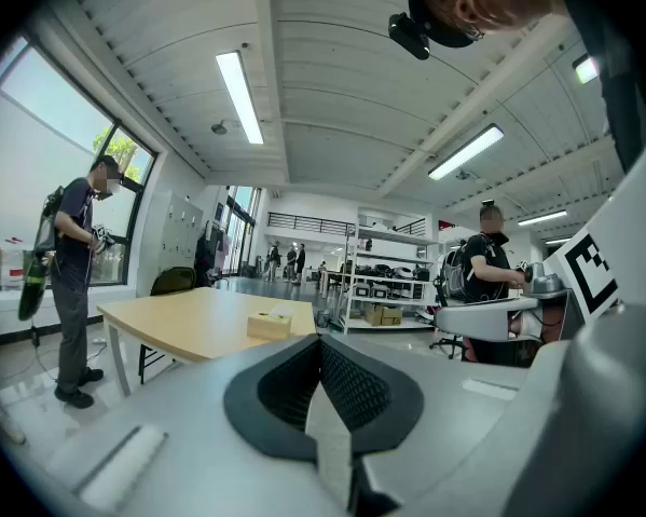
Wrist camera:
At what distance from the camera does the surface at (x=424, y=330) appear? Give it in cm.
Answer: Approximately 258.5 centimeters.
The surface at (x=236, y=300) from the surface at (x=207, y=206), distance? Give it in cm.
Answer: Estimated: 298.9 centimeters.
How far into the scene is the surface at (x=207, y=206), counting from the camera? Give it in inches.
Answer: Looks like 116.2 inches.
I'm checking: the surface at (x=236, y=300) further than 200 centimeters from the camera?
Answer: no
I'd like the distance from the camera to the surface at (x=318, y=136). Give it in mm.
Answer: That's 1806 millimeters.
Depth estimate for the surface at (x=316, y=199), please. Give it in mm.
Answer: I'd estimate 5092 millimeters.
